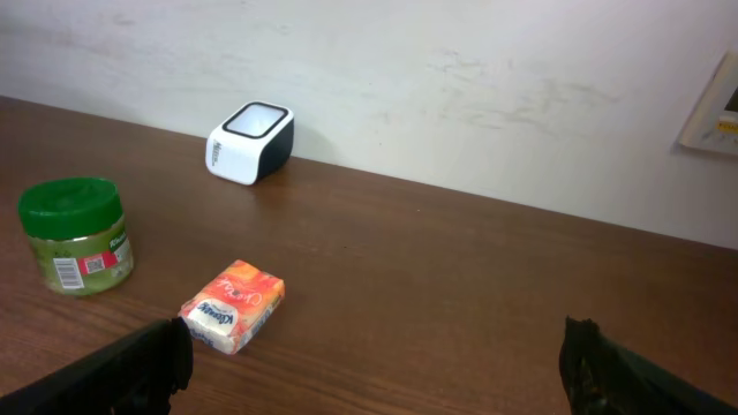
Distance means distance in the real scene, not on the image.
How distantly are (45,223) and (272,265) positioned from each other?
0.621 feet

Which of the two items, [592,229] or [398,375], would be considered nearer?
[398,375]

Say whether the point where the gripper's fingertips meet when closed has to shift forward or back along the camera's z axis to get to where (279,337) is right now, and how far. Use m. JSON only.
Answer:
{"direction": "forward", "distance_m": 0.216}

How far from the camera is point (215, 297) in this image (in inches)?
11.90

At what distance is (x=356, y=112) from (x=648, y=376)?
57.2 cm

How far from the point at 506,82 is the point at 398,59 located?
16.1 centimetres

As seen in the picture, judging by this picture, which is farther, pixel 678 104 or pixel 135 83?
pixel 135 83

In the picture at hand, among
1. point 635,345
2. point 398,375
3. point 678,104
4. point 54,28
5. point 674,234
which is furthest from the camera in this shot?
point 54,28

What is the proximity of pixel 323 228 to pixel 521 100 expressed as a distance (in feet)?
1.131

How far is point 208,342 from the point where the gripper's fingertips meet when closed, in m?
0.235

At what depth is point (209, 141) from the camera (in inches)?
21.14

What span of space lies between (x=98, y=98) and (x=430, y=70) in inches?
23.97

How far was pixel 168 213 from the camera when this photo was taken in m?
0.451

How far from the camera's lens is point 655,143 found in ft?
1.761

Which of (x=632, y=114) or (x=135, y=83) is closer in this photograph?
(x=632, y=114)

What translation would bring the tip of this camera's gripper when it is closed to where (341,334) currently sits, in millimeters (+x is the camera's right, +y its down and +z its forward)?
(-20, 76, 227)

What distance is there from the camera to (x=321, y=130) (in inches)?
24.87

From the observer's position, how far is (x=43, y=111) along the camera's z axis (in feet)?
2.257

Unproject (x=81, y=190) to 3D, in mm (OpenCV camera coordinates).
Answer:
(-237, -13, 309)

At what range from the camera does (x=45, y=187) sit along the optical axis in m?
0.305

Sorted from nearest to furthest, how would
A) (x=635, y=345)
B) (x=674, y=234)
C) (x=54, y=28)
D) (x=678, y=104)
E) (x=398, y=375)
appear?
(x=398, y=375) < (x=635, y=345) < (x=678, y=104) < (x=674, y=234) < (x=54, y=28)

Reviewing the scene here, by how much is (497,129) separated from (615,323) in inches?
12.17

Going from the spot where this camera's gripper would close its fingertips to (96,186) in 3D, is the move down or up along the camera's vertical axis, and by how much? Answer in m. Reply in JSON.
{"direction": "up", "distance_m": 0.052}

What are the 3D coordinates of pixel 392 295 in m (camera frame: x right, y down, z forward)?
(0.027, 0.090, 0.377)

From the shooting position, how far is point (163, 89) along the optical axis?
655mm

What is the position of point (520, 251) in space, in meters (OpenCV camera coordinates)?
(0.201, 0.059, 0.485)

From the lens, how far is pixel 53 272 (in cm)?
30.0
